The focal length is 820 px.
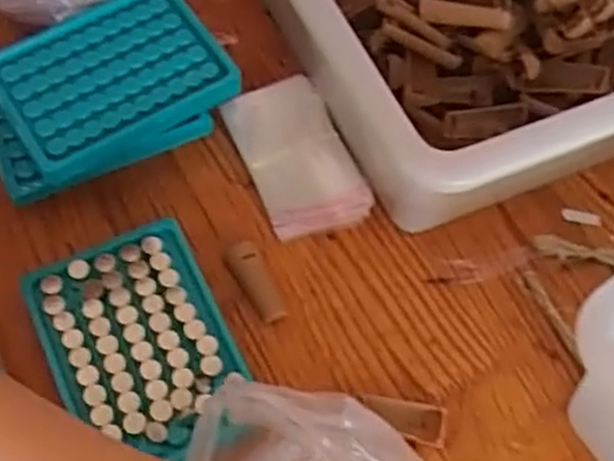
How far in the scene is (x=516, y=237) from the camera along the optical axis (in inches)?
19.83

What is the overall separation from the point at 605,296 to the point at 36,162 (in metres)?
0.31

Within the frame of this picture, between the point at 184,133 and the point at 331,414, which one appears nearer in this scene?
the point at 331,414

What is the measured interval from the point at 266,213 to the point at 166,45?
12.2 centimetres

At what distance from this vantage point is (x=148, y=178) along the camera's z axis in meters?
0.51

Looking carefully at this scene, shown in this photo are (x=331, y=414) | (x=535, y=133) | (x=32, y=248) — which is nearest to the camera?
(x=331, y=414)

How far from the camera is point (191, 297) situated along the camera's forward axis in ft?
1.49

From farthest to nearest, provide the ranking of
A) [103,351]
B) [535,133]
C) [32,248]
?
[32,248] > [103,351] > [535,133]

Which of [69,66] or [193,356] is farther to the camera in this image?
[69,66]

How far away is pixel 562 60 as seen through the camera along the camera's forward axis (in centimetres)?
47.8

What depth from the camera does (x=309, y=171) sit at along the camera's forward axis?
51.2 centimetres

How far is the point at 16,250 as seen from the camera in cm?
48.2

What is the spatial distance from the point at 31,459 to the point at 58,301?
0.14 metres

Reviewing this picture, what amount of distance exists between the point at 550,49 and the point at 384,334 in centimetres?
18.8

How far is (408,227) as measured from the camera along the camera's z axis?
19.52 inches

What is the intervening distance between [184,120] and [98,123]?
0.177 ft

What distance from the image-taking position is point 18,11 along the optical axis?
509mm

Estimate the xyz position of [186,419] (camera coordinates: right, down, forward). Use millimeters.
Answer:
(-62, 97, 425)

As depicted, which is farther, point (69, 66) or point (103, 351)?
point (69, 66)

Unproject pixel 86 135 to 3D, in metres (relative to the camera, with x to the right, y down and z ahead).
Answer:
(-0.128, -0.055, 0.471)

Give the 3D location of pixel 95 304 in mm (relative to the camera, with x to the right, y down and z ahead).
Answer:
(-116, 40, 449)

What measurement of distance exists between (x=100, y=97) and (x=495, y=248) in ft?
0.83

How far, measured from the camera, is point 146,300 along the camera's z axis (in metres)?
0.45
